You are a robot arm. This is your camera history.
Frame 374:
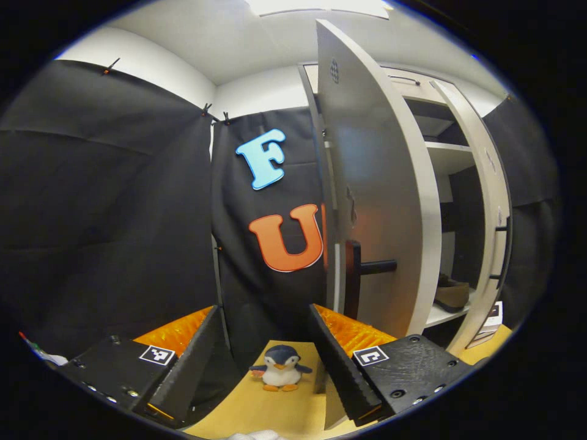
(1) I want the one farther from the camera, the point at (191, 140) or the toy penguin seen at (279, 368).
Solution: the point at (191, 140)
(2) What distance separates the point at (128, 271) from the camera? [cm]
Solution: 45.4 centimetres
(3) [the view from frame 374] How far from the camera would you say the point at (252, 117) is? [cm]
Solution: 96.6 centimetres
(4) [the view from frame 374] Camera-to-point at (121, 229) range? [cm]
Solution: 45.4 centimetres
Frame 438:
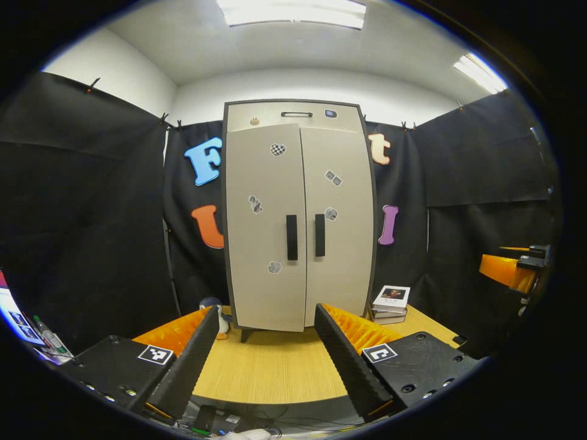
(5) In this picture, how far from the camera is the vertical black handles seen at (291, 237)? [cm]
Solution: 57.0 centimetres
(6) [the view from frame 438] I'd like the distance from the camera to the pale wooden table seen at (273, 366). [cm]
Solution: 48.0 centimetres
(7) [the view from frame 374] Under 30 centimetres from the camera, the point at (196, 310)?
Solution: no
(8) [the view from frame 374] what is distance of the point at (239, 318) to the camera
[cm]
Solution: 88.9 centimetres
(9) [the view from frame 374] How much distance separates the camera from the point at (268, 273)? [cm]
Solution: 90.1 centimetres
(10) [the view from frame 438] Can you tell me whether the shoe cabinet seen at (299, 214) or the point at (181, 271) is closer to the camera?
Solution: the shoe cabinet seen at (299, 214)
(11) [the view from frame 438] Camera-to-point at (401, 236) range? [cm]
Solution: 121.9 centimetres
